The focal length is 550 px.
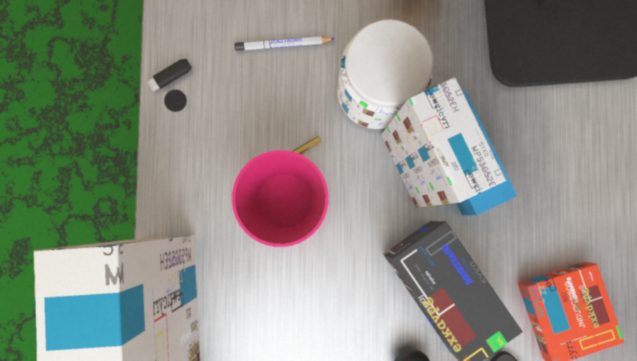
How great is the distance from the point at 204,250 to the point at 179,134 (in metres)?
0.13

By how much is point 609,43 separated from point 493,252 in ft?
0.83

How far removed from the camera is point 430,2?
596 mm

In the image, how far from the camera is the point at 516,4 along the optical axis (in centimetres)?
58.6

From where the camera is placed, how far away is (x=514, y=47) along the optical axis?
0.58m

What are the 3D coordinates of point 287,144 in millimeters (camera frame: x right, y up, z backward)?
(-33, 39, -585)

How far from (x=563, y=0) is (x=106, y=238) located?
1003 millimetres

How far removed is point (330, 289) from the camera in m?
0.57

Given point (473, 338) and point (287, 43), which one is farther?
point (287, 43)

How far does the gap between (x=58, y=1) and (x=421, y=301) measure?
1.12 m

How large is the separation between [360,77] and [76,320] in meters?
0.29

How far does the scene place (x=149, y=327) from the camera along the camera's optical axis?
410mm

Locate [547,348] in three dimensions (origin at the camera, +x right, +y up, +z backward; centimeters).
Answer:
(22.8, -16.7, -54.4)

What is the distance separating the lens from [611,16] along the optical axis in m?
0.58

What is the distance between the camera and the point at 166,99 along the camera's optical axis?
58.6 centimetres

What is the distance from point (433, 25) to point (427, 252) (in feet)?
0.82

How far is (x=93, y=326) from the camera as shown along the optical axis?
0.35 m

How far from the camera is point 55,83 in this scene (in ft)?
4.01

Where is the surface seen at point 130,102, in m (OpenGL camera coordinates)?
(-0.418, 0.173, -1.218)

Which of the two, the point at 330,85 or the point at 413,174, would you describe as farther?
the point at 330,85
